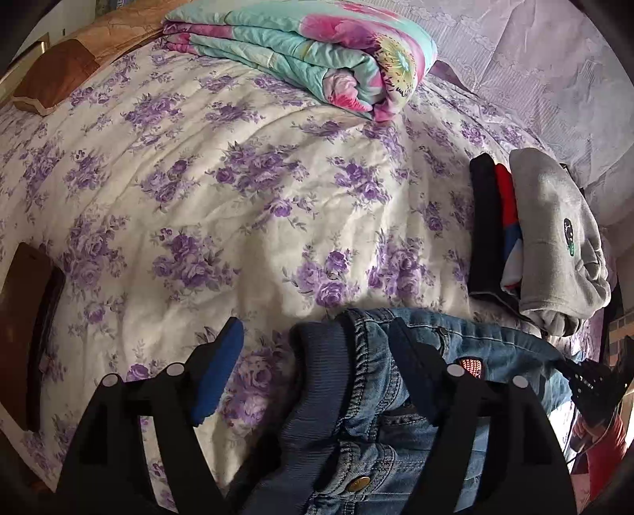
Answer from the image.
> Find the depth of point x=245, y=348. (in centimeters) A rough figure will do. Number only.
14
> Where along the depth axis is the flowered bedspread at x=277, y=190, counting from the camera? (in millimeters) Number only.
188
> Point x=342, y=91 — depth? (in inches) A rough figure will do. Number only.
9
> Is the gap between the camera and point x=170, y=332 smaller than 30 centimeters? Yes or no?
Yes.
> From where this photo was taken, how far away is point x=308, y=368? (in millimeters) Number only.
133
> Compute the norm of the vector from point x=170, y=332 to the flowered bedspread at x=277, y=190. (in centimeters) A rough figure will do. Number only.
13
